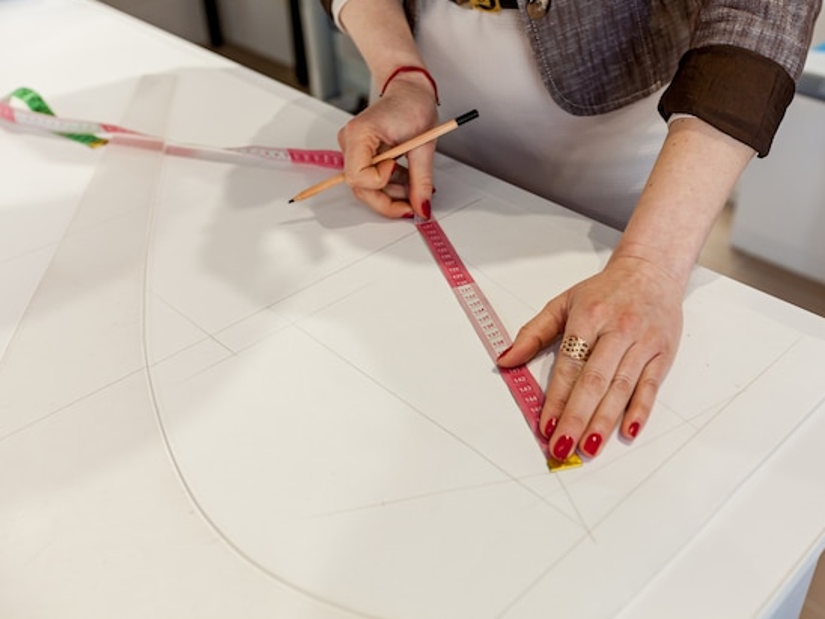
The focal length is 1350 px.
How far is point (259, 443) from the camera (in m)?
0.96
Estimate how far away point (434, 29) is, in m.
1.30
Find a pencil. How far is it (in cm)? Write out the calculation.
Location: (390, 154)
Edge pixels: (289, 202), (476, 113)
Span in the image = √((476 - 289)² + (202 - 113)²) = 207 px
Real span ≈ 18.0 cm
Distance = focal length · real span / span in the image = 1350 · 18.0 / 207 = 117.4 cm
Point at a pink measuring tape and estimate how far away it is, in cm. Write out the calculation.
Location: (491, 335)
Edge pixels: (425, 220), (566, 467)
Span in the image = √((566 - 425)² + (467 - 220)²) = 284 px
Real span ≈ 22.5 cm
Distance = focal length · real span / span in the image = 1350 · 22.5 / 284 = 107.0 cm
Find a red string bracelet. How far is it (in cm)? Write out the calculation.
Location: (411, 70)
Edge pixels: (389, 77), (434, 80)
Span in the image = √((434 - 389)² + (80 - 77)²) = 45 px
Real span ≈ 4.2 cm
Distance = focal length · real span / span in the image = 1350 · 4.2 / 45 = 126.0 cm
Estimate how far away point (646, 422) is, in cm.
97.1
